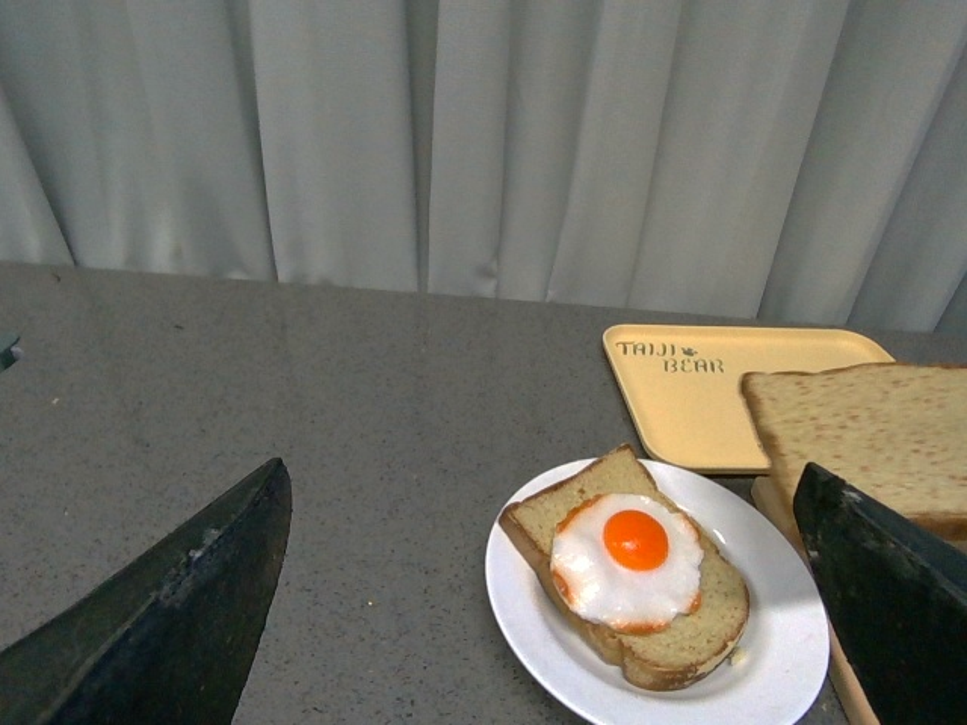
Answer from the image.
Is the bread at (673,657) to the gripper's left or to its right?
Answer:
right
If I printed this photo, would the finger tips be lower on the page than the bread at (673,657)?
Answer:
no
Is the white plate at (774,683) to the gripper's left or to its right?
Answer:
right
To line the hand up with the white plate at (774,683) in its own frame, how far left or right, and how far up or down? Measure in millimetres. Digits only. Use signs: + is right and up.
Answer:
146, -239
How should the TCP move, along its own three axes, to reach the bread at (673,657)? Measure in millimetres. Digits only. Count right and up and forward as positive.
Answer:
91, -225, 121
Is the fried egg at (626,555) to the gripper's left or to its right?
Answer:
right
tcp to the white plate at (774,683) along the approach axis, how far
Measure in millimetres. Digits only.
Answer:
115
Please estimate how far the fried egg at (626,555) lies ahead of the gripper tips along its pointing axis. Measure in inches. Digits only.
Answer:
6.4
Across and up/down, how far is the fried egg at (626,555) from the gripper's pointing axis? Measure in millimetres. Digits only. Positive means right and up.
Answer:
71, -192
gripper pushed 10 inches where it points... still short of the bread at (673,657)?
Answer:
no
